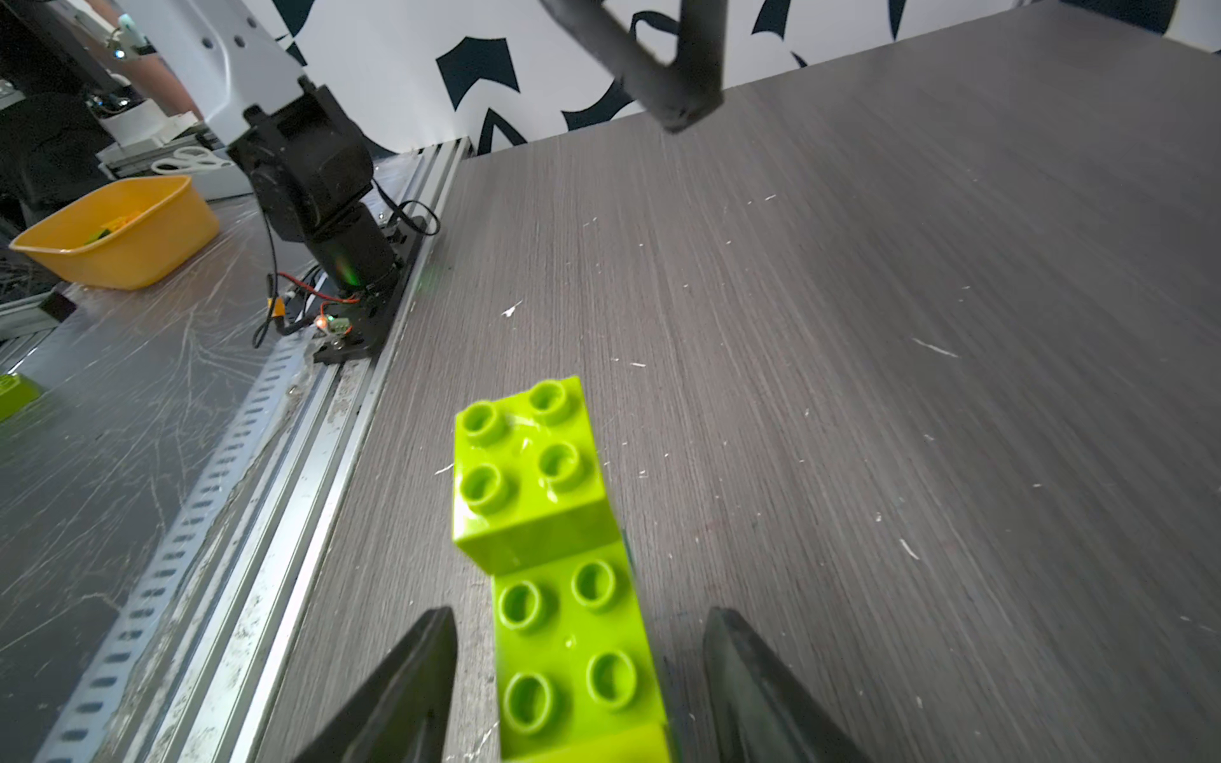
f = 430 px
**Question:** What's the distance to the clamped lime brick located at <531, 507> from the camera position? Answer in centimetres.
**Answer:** Around 8.6 centimetres.

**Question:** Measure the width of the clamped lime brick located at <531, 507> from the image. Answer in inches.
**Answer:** Around 1.2 inches.

